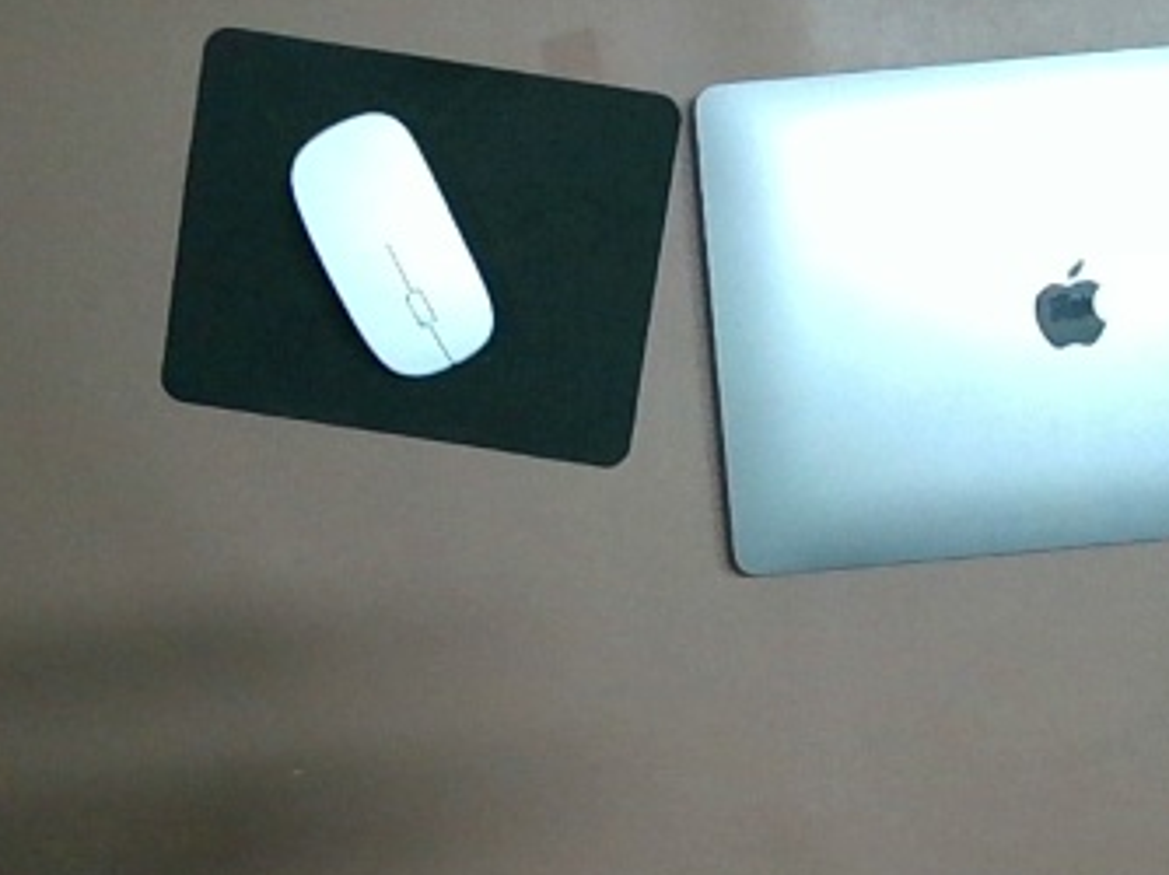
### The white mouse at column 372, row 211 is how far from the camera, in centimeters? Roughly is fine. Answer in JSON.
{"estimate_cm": 56}

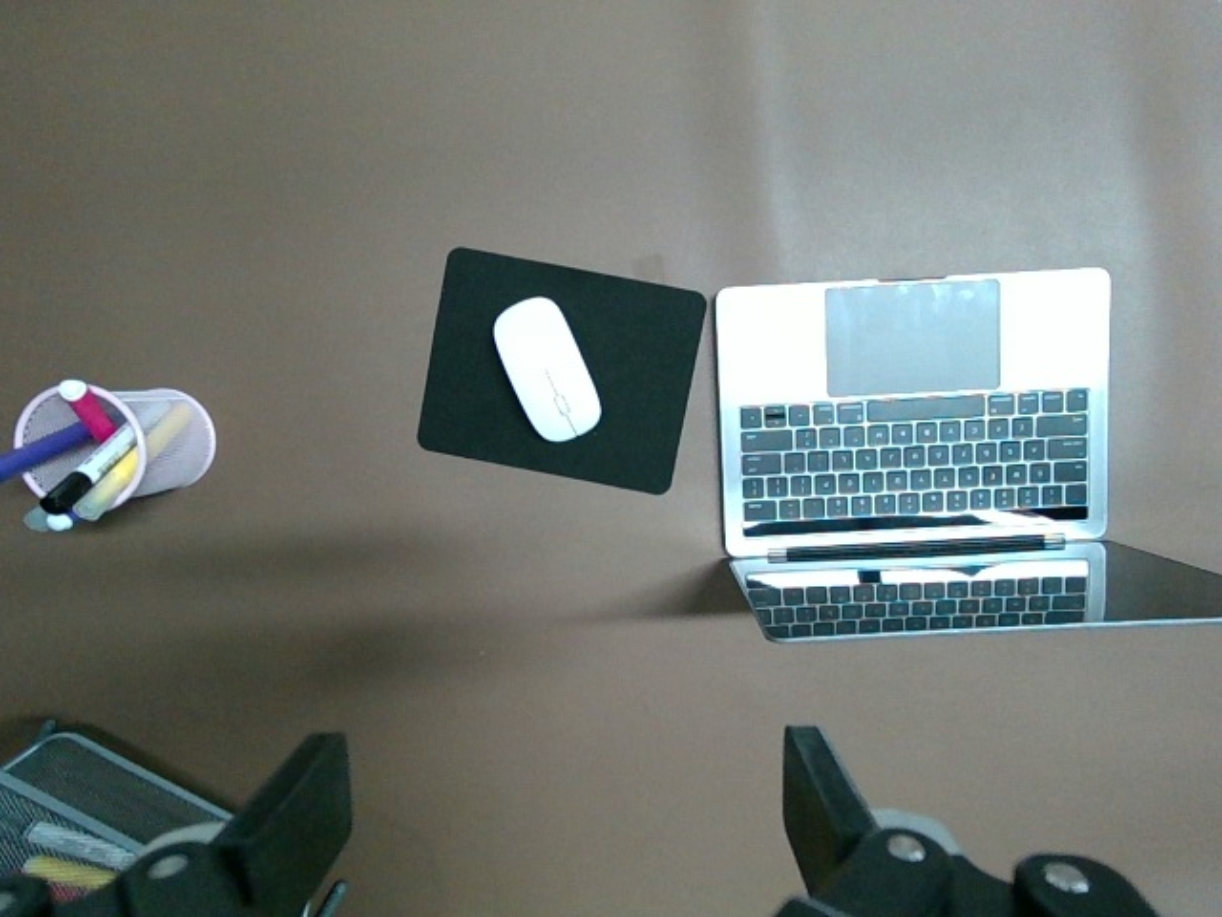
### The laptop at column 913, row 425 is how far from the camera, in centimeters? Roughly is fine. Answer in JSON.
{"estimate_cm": 58}

